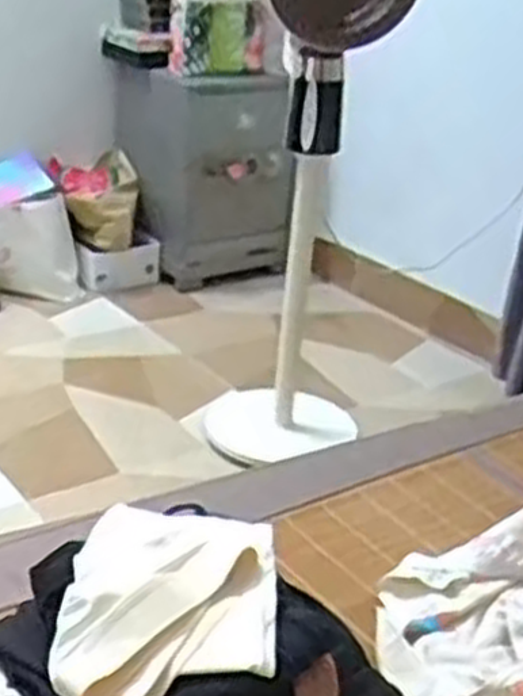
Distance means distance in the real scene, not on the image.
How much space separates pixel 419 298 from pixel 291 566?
175.1 centimetres

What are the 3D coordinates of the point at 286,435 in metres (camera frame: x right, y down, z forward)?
(0.048, 0.171, 2.028)

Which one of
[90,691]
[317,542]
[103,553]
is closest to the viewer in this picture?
[90,691]

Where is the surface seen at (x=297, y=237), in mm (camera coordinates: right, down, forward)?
(66, -205, 2005)

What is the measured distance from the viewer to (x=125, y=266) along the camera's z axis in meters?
2.69

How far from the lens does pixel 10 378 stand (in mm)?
2236

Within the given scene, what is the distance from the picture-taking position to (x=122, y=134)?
276.7 cm

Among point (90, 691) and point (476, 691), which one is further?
point (476, 691)

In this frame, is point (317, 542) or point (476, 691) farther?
point (317, 542)

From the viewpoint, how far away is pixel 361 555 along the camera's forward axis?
1.02 metres

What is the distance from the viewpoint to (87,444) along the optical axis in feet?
6.73

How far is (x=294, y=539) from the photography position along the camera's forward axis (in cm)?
101.8

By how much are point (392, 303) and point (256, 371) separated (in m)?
0.57

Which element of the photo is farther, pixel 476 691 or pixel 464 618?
pixel 464 618

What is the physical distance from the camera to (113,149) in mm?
2753

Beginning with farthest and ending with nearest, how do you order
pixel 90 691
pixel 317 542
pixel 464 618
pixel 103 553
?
1. pixel 317 542
2. pixel 464 618
3. pixel 103 553
4. pixel 90 691

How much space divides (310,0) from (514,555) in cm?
104.8

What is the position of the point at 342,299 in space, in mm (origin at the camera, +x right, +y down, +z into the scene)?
(198, -116, 2634)

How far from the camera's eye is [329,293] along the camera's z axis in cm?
264.3

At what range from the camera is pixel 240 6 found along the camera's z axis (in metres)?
2.66

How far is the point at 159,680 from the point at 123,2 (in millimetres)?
2362

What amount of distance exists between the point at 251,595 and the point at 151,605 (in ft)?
0.24

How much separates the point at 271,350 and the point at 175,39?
0.93m
